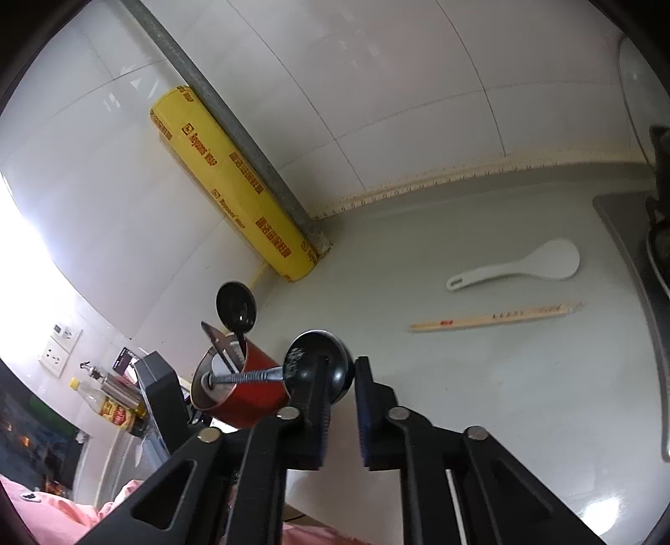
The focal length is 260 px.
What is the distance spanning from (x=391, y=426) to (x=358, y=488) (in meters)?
0.198

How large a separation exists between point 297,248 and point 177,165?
30.1 centimetres

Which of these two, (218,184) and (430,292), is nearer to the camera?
(430,292)

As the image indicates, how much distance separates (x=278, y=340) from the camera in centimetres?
42.9

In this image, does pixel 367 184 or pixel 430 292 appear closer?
pixel 430 292

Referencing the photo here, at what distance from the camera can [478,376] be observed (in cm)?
22.0

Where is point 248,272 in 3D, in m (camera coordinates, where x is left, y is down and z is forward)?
(0.184, -0.042, 0.513)

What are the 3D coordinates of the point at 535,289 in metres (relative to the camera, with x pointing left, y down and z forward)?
(-0.229, -0.004, 0.236)

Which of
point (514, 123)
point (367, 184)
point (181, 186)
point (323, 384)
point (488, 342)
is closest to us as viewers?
point (323, 384)

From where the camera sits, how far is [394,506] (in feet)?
0.566

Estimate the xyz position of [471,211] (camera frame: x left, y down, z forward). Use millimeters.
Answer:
(-229, -139, 384)

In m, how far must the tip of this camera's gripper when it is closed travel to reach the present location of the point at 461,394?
0.162

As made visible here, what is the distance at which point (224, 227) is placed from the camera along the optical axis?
1.543 ft

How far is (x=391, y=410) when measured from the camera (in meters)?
0.078

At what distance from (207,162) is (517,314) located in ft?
1.631

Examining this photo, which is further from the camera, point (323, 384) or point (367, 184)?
point (367, 184)

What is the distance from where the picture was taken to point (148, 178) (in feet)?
1.112

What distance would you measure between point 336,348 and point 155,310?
37.7 centimetres

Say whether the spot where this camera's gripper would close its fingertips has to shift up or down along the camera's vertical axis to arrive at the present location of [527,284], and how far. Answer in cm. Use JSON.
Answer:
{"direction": "up", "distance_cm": 4.7}

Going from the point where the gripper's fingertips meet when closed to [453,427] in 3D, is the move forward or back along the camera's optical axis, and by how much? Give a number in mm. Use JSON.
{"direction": "forward", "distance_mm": 71}

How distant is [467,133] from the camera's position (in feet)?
1.111

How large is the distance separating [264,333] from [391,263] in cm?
26.1

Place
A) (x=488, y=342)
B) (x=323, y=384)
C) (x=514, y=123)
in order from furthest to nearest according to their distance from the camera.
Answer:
1. (x=514, y=123)
2. (x=488, y=342)
3. (x=323, y=384)

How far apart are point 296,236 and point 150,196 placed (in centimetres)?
29.7

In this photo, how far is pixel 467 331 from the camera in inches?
10.23

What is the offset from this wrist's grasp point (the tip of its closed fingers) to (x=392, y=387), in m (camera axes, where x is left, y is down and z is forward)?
(-0.059, 0.067, 0.138)

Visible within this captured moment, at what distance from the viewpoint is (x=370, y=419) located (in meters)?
0.075
